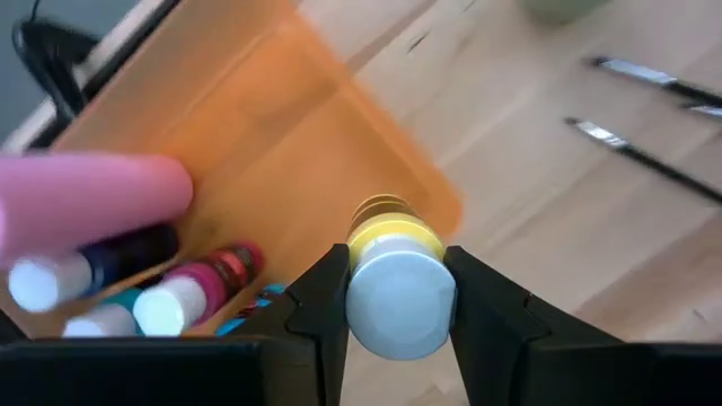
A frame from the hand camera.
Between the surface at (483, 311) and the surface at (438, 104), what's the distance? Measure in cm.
19.6 cm
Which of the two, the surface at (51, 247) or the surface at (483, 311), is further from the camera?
The surface at (51, 247)
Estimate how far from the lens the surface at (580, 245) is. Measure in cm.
24.8 cm
